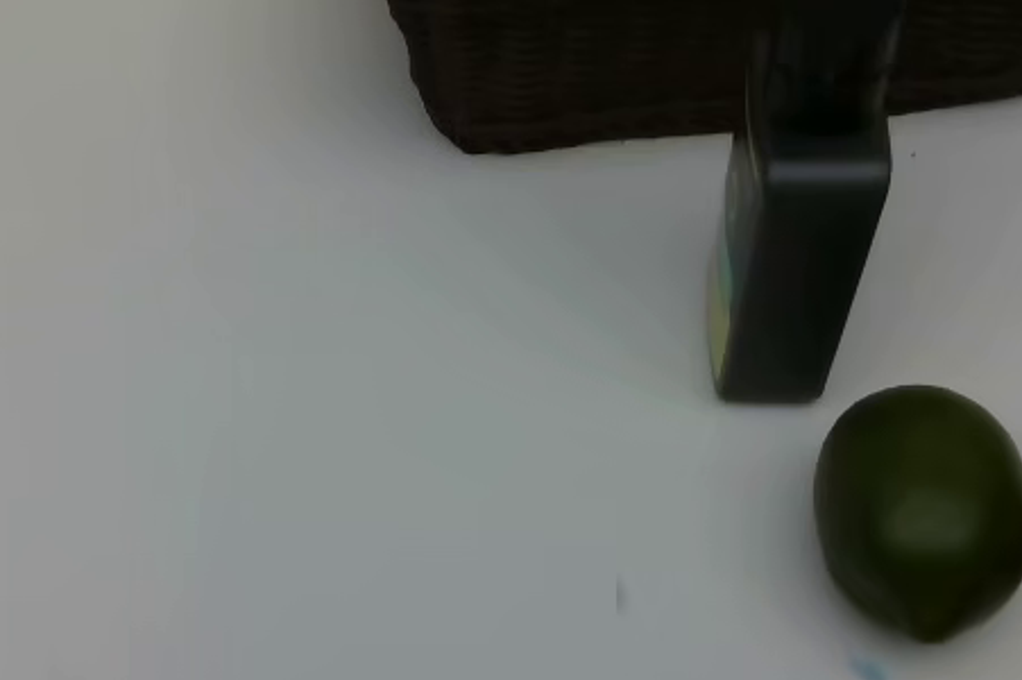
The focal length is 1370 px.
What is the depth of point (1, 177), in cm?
51.9
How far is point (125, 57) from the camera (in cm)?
55.7
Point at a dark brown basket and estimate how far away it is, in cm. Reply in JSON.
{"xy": [558, 32], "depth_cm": 46.1}
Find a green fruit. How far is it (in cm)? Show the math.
Pixel: (925, 497)
Endpoints: (893, 388), (954, 632)
Span in the image = sqrt((954 - 893)**2 + (632 - 388)**2) = 252 px
Actual span ~ 7.3 cm
Distance = focal length * actual span / span in the image = 1370 * 7.3 / 252 = 39.7 cm
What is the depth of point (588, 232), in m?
0.494
